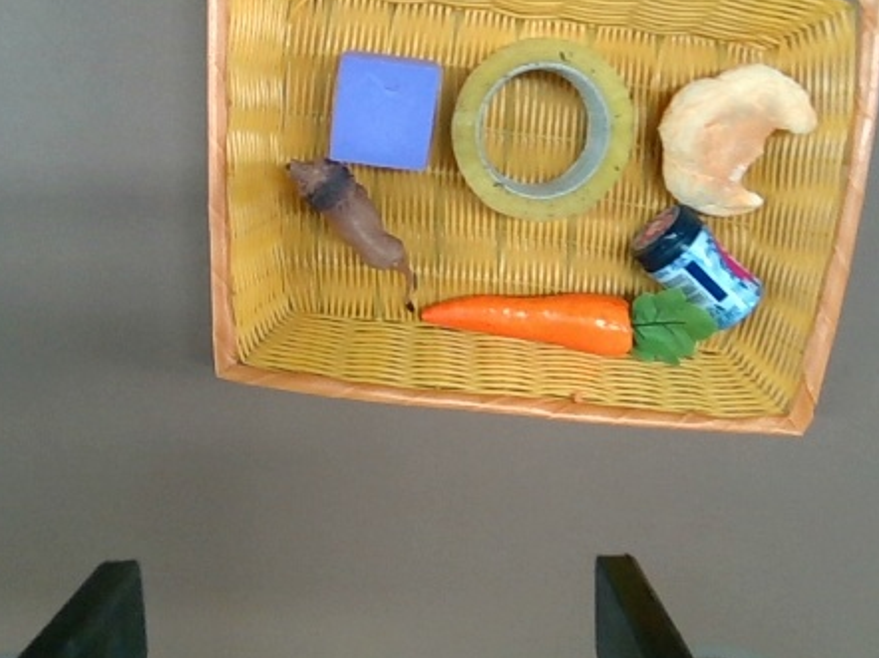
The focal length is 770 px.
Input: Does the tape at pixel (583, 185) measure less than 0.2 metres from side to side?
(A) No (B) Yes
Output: B
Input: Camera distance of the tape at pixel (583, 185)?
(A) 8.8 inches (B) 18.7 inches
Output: B
